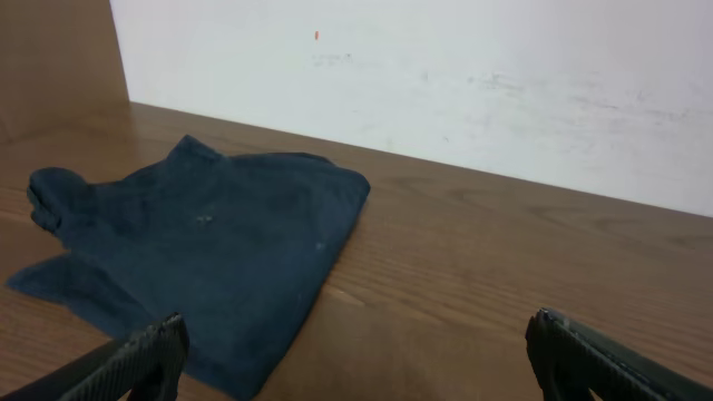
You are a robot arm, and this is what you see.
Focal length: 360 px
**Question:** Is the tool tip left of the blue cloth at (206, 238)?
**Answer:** No.

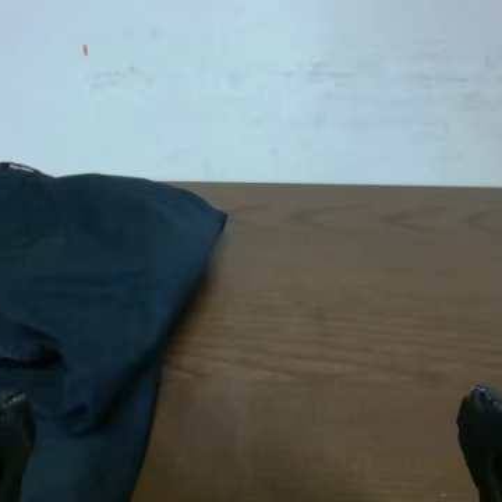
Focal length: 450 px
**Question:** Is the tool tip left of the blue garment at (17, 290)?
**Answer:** No.

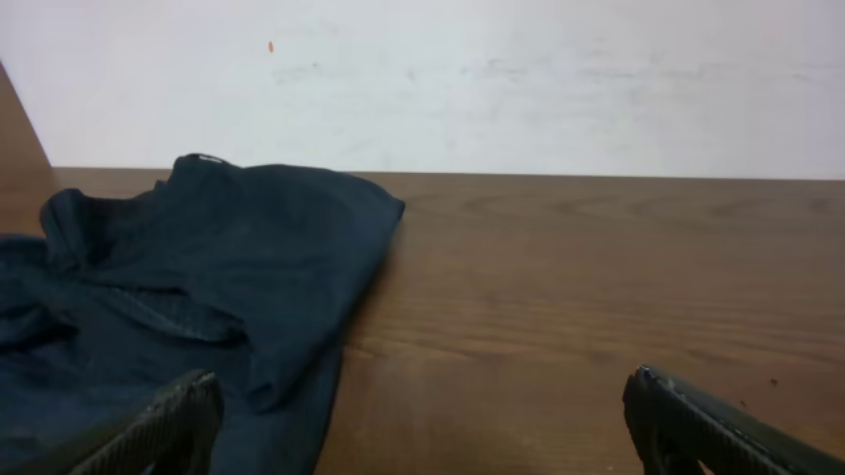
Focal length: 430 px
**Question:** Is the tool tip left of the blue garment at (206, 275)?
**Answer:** No.

